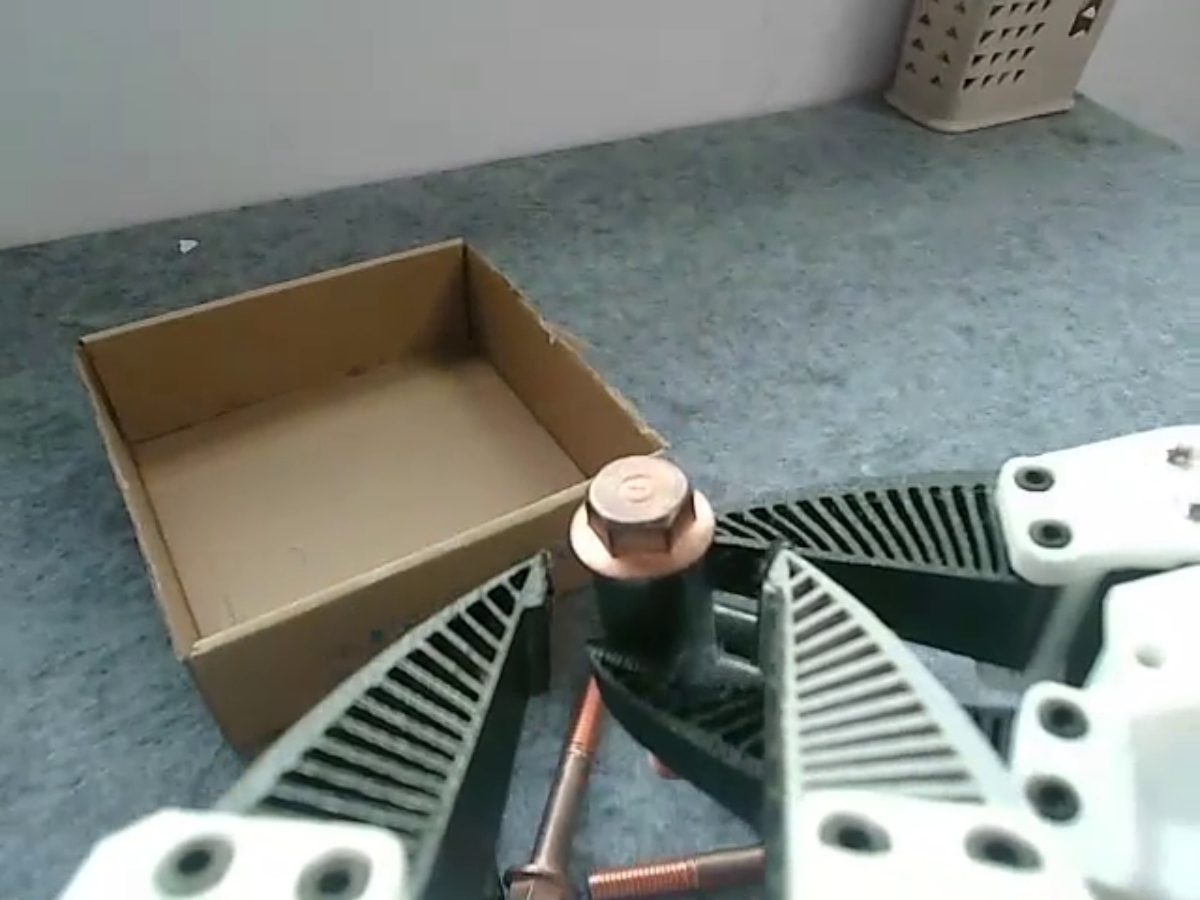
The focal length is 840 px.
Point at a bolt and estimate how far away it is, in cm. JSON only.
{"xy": [640, 516], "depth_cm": 11.7}
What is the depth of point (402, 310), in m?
0.36
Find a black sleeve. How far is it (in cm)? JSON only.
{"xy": [655, 610], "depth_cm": 12.5}
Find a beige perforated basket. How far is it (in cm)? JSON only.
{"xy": [983, 57], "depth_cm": 56.2}
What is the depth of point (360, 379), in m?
0.37
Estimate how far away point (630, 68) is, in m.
0.52
